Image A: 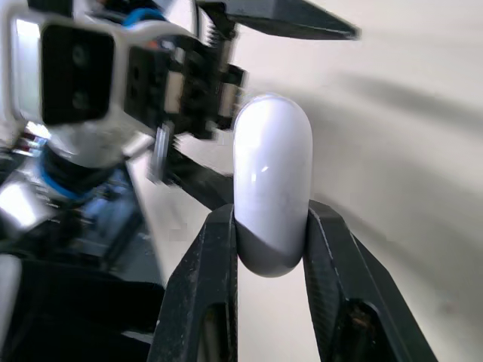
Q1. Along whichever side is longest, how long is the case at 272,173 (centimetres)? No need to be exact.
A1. 5

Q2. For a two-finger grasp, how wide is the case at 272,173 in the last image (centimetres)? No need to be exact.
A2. 2

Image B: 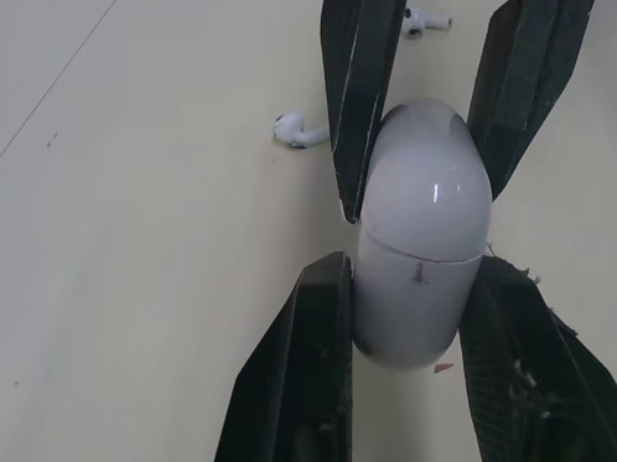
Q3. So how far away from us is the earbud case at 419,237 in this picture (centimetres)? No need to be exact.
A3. 7

